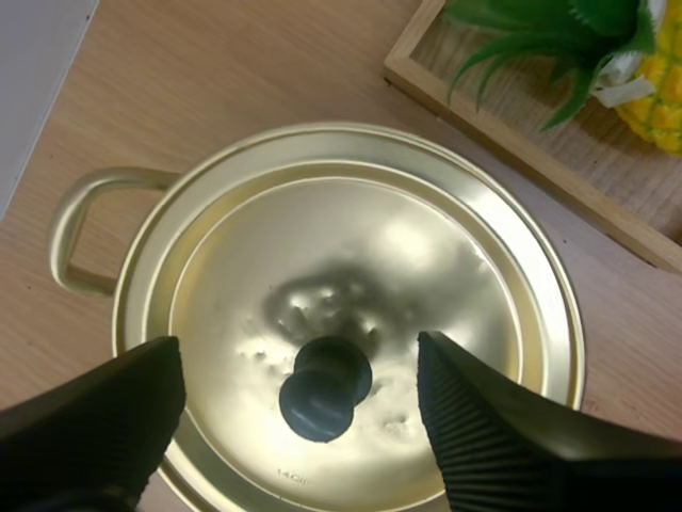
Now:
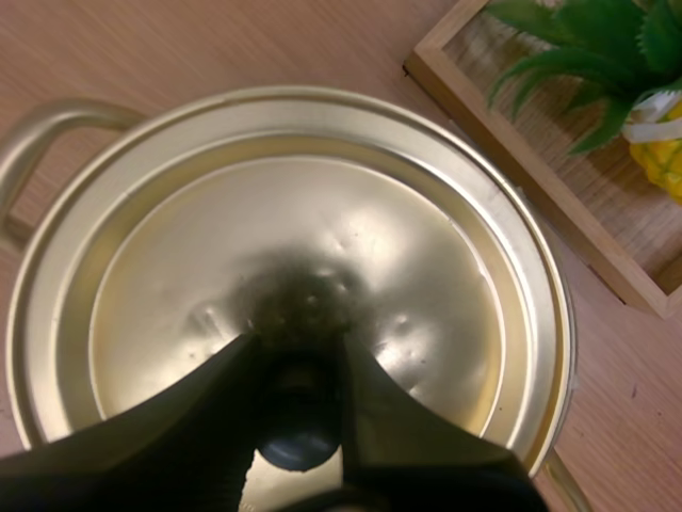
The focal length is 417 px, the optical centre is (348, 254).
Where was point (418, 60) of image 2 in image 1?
[390, 71]
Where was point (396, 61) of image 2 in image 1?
[378, 74]
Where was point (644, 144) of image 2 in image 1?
[621, 106]
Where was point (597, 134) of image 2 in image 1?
[568, 106]
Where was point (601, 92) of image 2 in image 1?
[569, 64]
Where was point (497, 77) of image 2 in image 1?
[473, 69]
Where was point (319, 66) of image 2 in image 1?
[310, 95]
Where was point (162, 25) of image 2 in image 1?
[177, 88]
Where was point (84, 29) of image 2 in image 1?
[120, 106]
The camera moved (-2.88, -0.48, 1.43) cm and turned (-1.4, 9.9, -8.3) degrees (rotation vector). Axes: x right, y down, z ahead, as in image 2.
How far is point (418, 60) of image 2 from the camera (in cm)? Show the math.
Same point in image 1: (390, 71)
Lens distortion: small
With the camera's turn undone = (390, 71) rotated by (1.4, -9.9, 8.3) degrees = (345, 63)
Disparity in x = 345 - 418 = -73 px
Pixels from centre = 345 - 348 = -3 px
Depth = (focal length · move right - pixels from centre · move ahead) / disparity = (417 · (-2.88) - (-3) · 1.43) / (-73) = (-1200.96 - (-4.29)) / (-73) = -1196.67 / (-73) = 16.4 cm
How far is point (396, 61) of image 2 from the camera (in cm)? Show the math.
Same point in image 1: (378, 74)
Lens distortion: small
With the camera's turn undone = (378, 74) rotated by (1.4, -9.9, 8.3) degrees = (333, 63)
Disparity in x = 333 - 396 = -63 px
Pixels from centre = 333 - 348 = -15 px
Depth = (focal length · move right - pixels from centre · move ahead) / disparity = (417 · (-2.88) - (-15) · 1.43) / (-63) = (-1200.96 - (-21.45)) / (-63) = -1179.51 / (-63) = 18.7 cm
